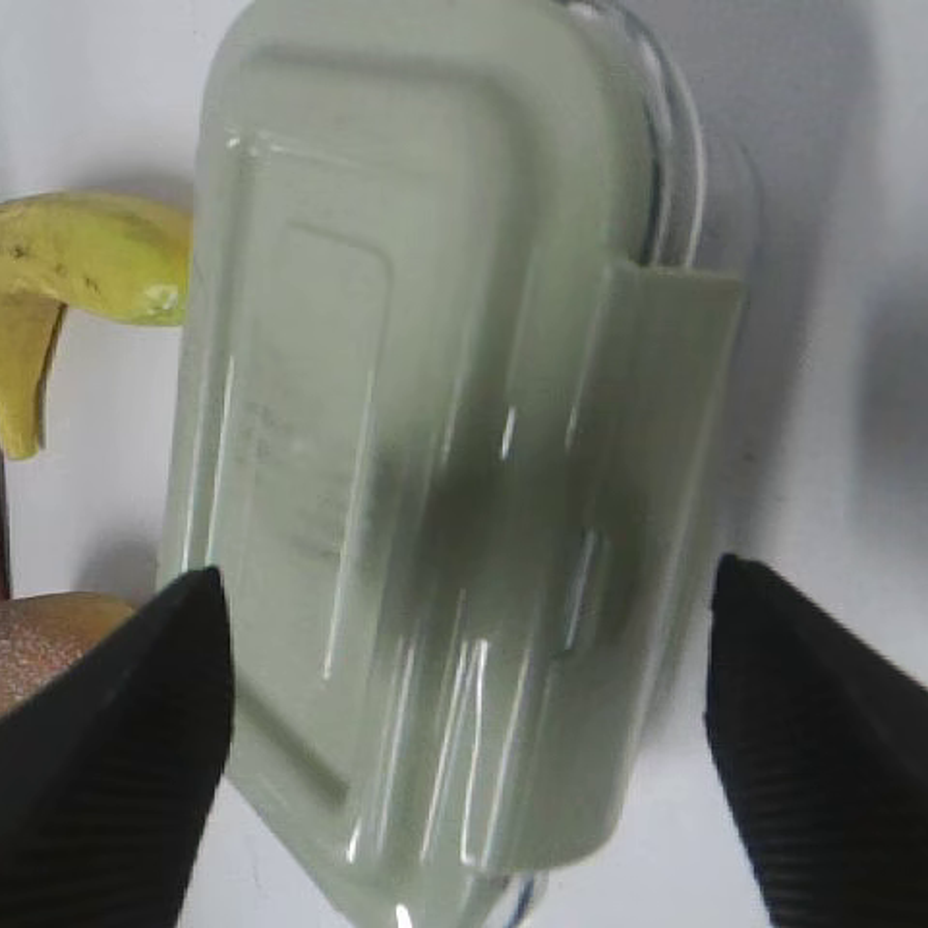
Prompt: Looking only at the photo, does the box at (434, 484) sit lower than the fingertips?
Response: No.

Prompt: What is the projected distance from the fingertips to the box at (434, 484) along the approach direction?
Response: 0.8 centimetres.

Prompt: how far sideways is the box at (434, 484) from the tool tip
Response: Left 0.4 centimetres.

